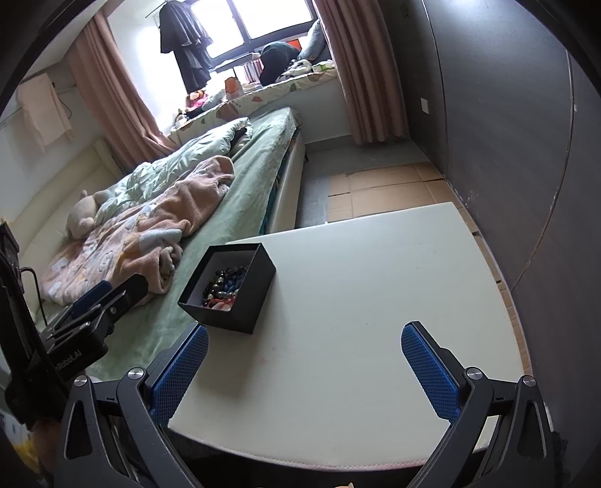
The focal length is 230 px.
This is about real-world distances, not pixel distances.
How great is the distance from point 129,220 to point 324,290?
664mm

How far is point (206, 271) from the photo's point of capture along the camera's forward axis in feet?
1.138

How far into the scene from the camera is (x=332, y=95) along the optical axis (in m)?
1.355

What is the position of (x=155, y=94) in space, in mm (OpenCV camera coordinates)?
(-1411, -1559, 1429)

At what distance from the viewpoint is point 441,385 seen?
0.213 ft

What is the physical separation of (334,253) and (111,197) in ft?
5.013

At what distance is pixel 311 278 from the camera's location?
12.87 inches

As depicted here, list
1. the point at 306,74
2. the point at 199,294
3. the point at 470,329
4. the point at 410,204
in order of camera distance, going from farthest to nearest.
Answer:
1. the point at 306,74
2. the point at 410,204
3. the point at 199,294
4. the point at 470,329

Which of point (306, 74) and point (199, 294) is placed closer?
point (199, 294)

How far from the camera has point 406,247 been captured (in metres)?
0.307

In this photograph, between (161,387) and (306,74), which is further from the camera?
(306,74)

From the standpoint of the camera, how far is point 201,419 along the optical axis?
219mm

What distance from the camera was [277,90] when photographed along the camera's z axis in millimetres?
1346

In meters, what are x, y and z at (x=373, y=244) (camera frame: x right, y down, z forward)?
(0.102, -0.021, 0.331)

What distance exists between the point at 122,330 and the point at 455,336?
0.595 metres

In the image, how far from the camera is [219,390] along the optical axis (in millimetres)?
245

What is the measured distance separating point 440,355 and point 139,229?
656mm

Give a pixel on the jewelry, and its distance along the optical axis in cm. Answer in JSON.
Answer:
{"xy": [224, 286], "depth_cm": 32.1}
